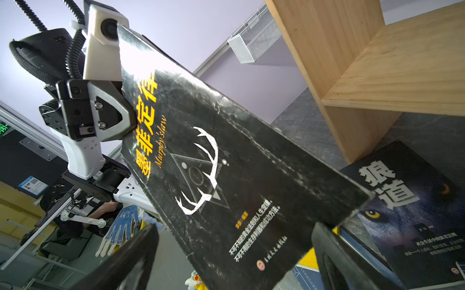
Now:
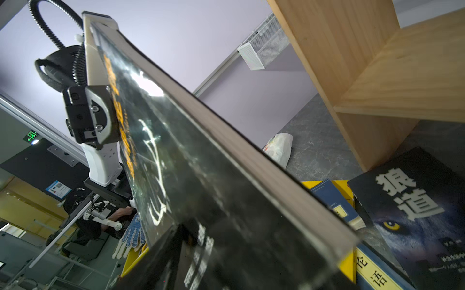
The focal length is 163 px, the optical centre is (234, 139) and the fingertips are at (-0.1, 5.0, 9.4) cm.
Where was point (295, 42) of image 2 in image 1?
[286, 32]
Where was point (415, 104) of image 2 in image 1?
[398, 97]
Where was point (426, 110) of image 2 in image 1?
[407, 103]
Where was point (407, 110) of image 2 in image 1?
[391, 103]
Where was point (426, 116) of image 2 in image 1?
[407, 109]
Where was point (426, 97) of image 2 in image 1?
[408, 90]
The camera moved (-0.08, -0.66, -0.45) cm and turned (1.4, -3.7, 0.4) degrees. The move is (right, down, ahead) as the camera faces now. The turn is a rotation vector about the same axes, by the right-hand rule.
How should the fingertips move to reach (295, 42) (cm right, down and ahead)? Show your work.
Same point in image 1: (286, 32)
Lens distortion: small
Without the rotation = (286, 32) rotated by (-1.4, 3.7, -0.4) degrees = (296, 35)
Parallax in y = 35 - 42 = -7 px, too small to triangulate
Depth by eye ~ 25.5 cm
Right of the camera ~ 9.6 cm
Down from the camera ~ -14.3 cm
From the fingertips = (right, down, depth) - fingertips = (9.6, -14.3, 25.5) - (-0.1, 5.0, 9.4) = (9.7, -19.3, 16.1) cm
If I closed now, would that point be between the fingertips? no
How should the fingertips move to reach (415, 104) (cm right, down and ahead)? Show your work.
Same point in image 1: (398, 97)
Lens distortion: small
Without the rotation = (398, 97) rotated by (-1.4, 3.7, -0.4) degrees = (419, 97)
Parallax in y = 97 - 104 = -7 px, too small to triangulate
Depth by eye ~ 19.6 cm
Right of the camera ~ 21.9 cm
Down from the camera ~ -4.0 cm
From the fingertips = (right, down, depth) - fingertips = (21.9, -4.0, 19.6) - (-0.1, 5.0, 9.4) = (22.0, -9.0, 10.2) cm
If I closed now, would that point be between the fingertips? no
